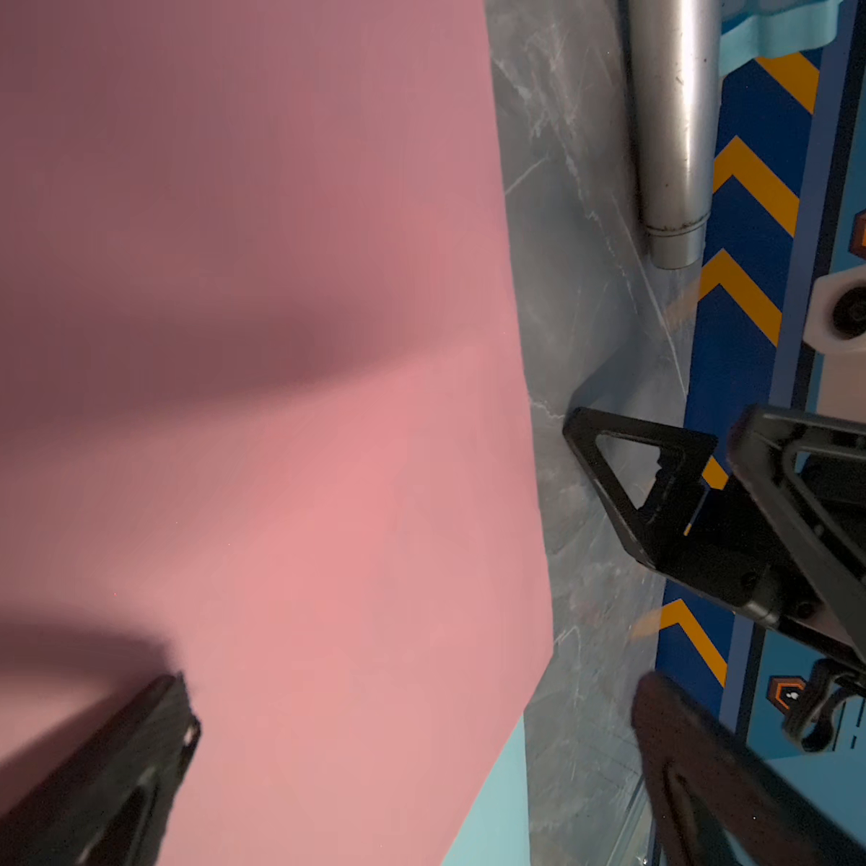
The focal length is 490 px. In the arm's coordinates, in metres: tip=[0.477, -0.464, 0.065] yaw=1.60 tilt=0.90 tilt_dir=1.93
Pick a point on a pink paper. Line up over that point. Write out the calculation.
Pink paper: pixel (138, 425)
Spot straight below the gripper: (291, 618)
Error right in the image ≈ -0.031 m
Error up in the image ≈ 0.051 m
Image right, in the arm's axes = (cos(yaw), sin(yaw)) = (cos(1.60), sin(1.60)) = (-0.029, 1.000)
Image up, in the arm's axes = (-sin(yaw), cos(yaw)) = (-1.000, -0.029)
Move = error right × image right + error up × image up = -0.031 × (-0.029, 1.000) + 0.051 × (-1.000, -0.029) = (-0.050, -0.032) m
Target = tip + move = (0.477, -0.464) + (-0.050, -0.032) = (0.427, -0.496) m
Distance to move = √((-0.050)² + (-0.032)²) = 0.059 m
Lined up before moving (within 0.02 m)? 0.059 ≥ 0.02, so no
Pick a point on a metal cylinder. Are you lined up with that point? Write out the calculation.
Metal cylinder: pixel (687, 193)
Spot straight below the gripper: (291, 618)
Error right in the image ≈ 0.208 m
Error up in the image ≈ 0.121 m
Image right, in the arm's axes = (cos(yaw), sin(yaw)) = (cos(1.60), sin(1.60)) = (-0.029, 1.000)
Image up, in the arm's axes = (-sin(yaw), cos(yaw)) = (-1.000, -0.029)
Move = error right × image right + error up × image up = 0.208 × (-0.029, 1.000) + 0.121 × (-1.000, -0.029) = (-0.127, 0.204) m
Target = tip + move = (0.477, -0.464) + (-0.127, 0.204) = (0.350, -0.260) m
Distance to move = √((-0.127)² + 0.204²) = 0.240 m
Lined up (within 0.02 m)? 0.240 ≥ 0.02, so no
